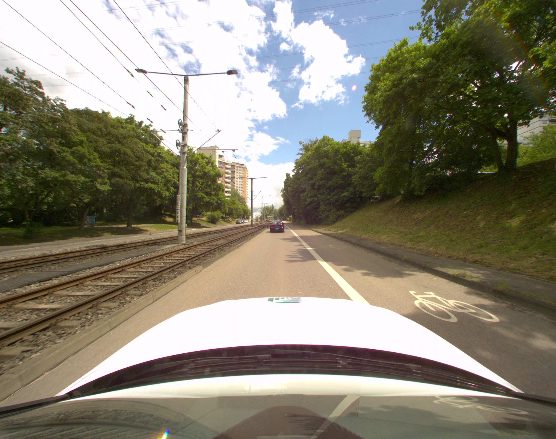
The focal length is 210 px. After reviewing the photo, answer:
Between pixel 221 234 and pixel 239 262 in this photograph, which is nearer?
pixel 239 262

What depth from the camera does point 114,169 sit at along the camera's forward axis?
1824 cm

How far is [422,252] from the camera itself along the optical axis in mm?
8220

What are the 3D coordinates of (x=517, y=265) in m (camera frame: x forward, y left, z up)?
(5.23, -5.92, -1.17)

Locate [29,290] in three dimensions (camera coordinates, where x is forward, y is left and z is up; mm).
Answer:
(4598, 5569, -1579)

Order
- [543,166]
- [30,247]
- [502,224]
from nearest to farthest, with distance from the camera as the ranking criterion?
[502,224] → [543,166] → [30,247]

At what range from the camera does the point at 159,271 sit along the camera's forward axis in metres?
5.74

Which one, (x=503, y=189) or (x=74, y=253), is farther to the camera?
(x=503, y=189)

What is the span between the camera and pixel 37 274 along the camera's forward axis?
18.0ft

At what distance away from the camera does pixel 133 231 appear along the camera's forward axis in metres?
23.8

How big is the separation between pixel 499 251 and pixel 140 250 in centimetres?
1423

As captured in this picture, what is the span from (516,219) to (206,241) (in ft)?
48.4

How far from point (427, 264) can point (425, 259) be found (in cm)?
78

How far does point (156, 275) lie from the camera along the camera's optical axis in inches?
221

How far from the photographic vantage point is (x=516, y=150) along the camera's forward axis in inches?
445

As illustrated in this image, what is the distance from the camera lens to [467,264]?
606 centimetres

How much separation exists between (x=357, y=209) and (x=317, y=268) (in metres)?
26.2

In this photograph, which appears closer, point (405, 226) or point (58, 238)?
point (405, 226)

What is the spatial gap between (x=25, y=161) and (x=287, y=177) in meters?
50.1

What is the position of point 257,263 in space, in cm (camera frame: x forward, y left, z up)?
(738, 87, -159)

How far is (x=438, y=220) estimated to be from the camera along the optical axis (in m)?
11.4

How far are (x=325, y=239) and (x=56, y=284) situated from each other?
13828mm

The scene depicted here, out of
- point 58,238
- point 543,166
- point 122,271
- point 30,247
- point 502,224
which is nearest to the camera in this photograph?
point 122,271
